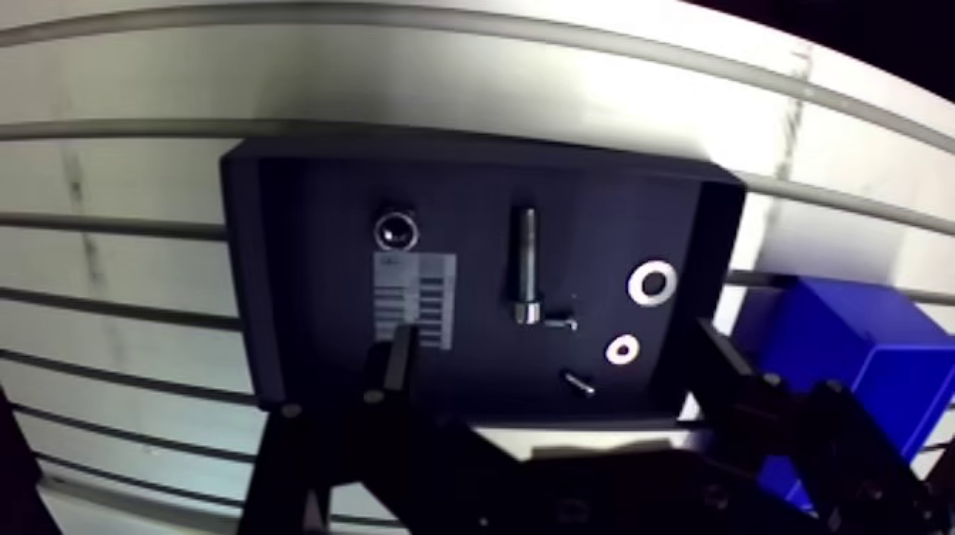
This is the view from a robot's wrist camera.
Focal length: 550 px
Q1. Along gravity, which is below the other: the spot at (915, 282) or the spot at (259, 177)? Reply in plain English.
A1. The spot at (915, 282) is lower.

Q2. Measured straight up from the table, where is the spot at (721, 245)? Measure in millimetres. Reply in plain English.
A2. It's 26 mm up.

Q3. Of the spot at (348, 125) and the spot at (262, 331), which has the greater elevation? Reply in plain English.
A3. It's the spot at (262, 331).

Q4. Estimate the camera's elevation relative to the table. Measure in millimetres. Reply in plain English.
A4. It's 220 mm up.

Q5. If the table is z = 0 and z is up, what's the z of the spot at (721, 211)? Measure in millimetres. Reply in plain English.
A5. Its height is 21 mm.

